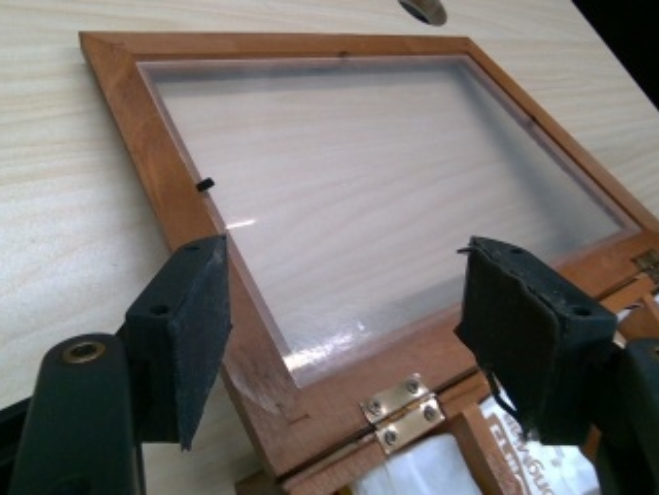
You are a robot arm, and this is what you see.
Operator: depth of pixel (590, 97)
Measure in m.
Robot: 0.407 m
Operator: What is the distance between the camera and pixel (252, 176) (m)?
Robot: 0.211 m
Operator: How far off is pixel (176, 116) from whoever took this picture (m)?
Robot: 0.207 m
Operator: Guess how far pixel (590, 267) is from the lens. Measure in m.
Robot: 0.211 m
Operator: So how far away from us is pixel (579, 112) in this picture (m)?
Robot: 0.387 m
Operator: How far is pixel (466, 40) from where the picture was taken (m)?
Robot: 0.320 m
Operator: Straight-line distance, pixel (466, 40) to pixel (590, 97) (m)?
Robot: 0.161 m
